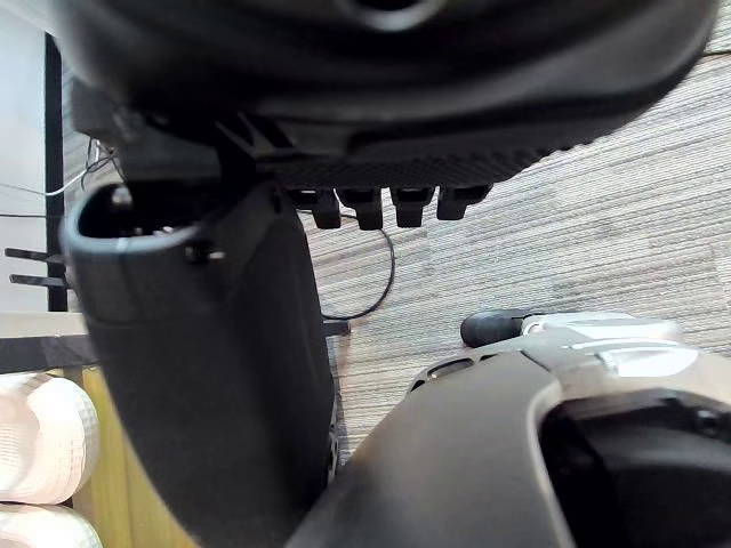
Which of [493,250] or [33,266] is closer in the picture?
[493,250]

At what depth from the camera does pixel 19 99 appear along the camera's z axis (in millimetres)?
963

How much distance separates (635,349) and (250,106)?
9.3cm

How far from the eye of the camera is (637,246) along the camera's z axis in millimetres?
495

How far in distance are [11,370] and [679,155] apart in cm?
75.4

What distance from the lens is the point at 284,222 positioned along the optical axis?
60 mm

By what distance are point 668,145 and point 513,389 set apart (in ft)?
2.022

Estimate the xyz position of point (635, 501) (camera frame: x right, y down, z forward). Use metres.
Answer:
(0.037, 0.032, 0.048)

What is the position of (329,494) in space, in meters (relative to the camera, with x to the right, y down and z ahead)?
(-0.008, 0.040, 0.064)

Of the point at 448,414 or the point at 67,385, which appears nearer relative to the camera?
the point at 448,414

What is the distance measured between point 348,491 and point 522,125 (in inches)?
2.60

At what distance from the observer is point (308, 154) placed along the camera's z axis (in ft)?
0.175

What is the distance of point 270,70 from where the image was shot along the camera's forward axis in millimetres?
41

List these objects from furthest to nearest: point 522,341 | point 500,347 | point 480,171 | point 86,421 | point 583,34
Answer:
1. point 86,421
2. point 500,347
3. point 522,341
4. point 480,171
5. point 583,34

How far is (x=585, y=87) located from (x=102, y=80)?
60mm

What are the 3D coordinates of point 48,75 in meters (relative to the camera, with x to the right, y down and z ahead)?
(-1.027, -0.644, 1.054)

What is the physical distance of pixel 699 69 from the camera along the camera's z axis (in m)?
0.483

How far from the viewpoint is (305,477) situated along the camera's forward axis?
6.3 centimetres

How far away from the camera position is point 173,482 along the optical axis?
0.170ft

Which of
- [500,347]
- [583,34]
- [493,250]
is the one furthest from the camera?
[493,250]

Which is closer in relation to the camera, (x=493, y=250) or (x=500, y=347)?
(x=500, y=347)

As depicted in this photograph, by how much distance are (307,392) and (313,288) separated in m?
0.022

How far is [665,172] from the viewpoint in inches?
19.29
